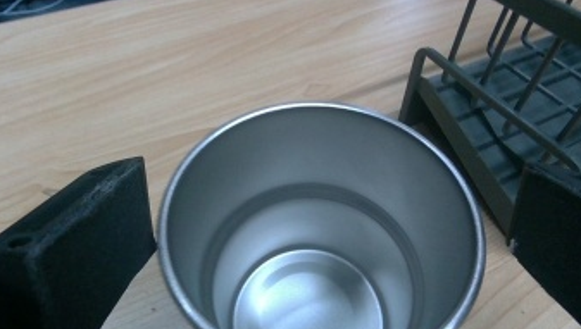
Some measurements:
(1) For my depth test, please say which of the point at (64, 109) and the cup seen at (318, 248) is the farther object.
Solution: The point at (64, 109).
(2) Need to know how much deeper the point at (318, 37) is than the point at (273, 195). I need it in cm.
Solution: About 15.7 centimetres.
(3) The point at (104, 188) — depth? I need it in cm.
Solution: About 7.0 centimetres.
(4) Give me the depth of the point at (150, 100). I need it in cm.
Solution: About 24.6 centimetres.
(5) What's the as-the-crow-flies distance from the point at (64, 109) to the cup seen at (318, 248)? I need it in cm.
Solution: About 19.2 centimetres.
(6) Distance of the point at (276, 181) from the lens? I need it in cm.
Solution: About 13.4 centimetres.
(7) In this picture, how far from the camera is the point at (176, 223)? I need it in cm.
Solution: About 8.8 centimetres.
